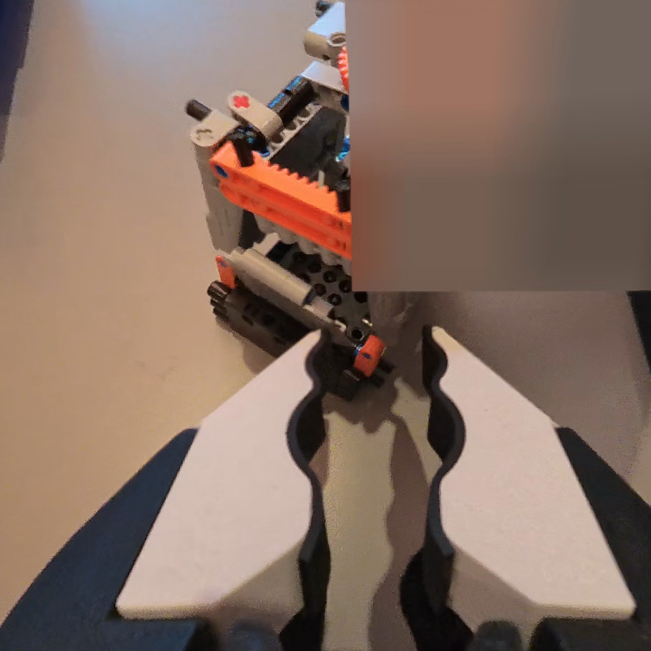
Q1. From the camera's point of view, is pixel (23, 502) more than 10 cm away? Return a boolean.
A1. True

Q2. Depth estimate for pixel (244, 10), please. Round it.
A2. 32 cm.

Q3. What's the z-distance of pixel (156, 64) from the camera? Round it.
A3. 29 cm.

Q4. So how far away from us is pixel (73, 4) in this picture? Round it.
A4. 31 cm.

Q5. Of the two, pixel (341, 542) and pixel (155, 356), which one is farther back?
A5. Pixel (155, 356).

Q6. How far into the scene is pixel (249, 513), counting from the camera? Round it.
A6. 7 cm.

